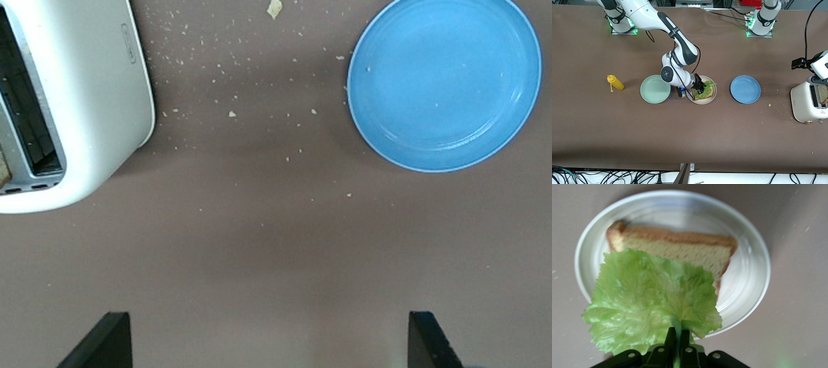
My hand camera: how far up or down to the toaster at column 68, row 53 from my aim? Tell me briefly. Approximately 11.2 centimetres up.
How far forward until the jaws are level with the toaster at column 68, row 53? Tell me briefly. I'd say 18.6 centimetres.
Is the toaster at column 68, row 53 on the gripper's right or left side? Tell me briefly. I'd say left.
